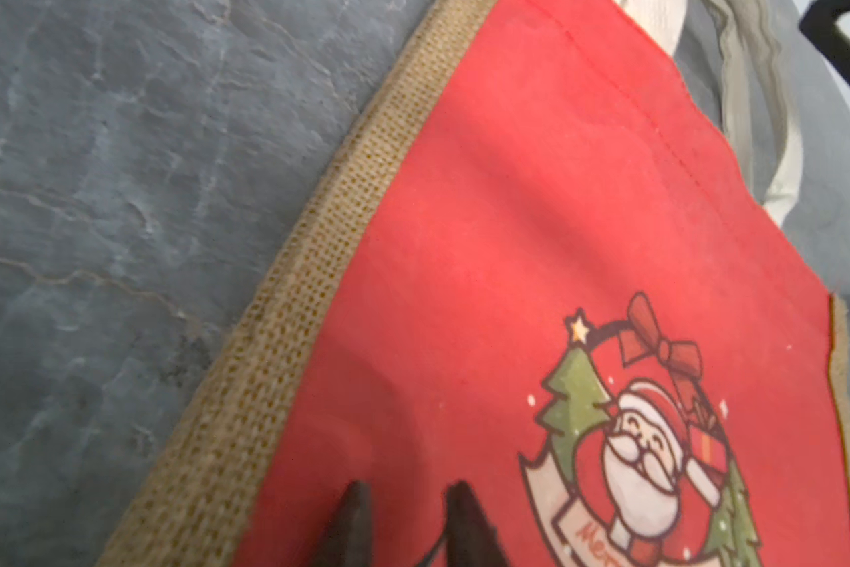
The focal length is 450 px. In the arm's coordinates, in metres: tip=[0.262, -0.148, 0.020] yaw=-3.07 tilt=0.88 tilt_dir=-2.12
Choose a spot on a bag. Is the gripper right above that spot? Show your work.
Bag: at (540, 315)
Spot straight below the gripper: (388, 484)
Offset right in the picture ≈ 0.054 m
Offset up in the picture ≈ 0.037 m
Picture right, in the arm's axes = (cos(yaw), sin(yaw)) = (cos(-3.07), sin(-3.07)) = (-0.997, -0.072)
Picture up, in the arm's axes = (-sin(yaw), cos(yaw)) = (0.072, -0.997)
Move = offset right · picture right + offset up · picture up = 0.054 · (-0.997, -0.072) + 0.037 · (0.072, -0.997) = (-0.051, -0.041) m
New position = tip + move = (0.262, -0.148) + (-0.051, -0.041) = (0.211, -0.189) m
Length of the move = √((-0.051)² + (-0.041)²) = 0.065 m
Lined up (within 0.02 m)? 0.065 ≥ 0.02, so no
